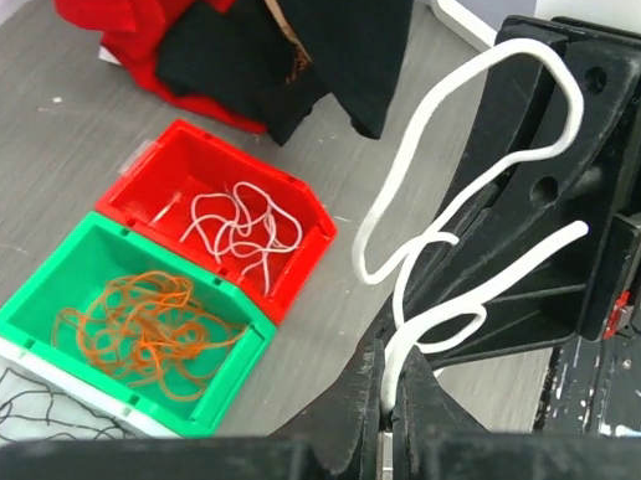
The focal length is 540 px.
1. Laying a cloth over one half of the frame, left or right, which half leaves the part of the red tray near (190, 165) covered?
left
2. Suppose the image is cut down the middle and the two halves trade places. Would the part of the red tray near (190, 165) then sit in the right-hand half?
yes
